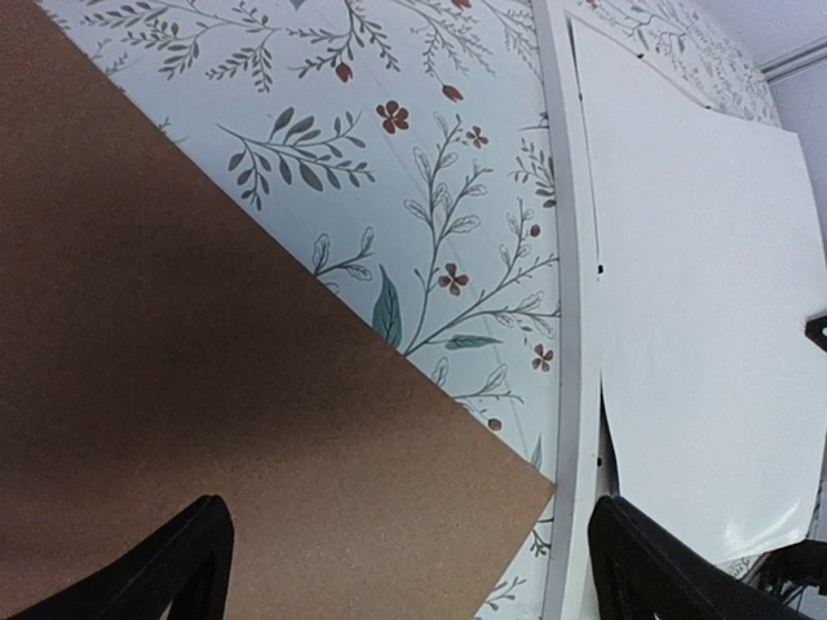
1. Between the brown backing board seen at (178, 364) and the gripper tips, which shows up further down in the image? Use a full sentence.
The gripper tips are further down in the image.
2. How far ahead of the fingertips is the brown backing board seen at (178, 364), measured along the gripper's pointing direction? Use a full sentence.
The remaining forward travel before the fingers are even with the brown backing board seen at (178, 364) is 5.4 centimeters.
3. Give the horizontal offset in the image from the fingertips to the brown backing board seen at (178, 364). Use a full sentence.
The left/right displacement of the brown backing board seen at (178, 364) relative to the tool tip is 8.2 centimeters to the left.
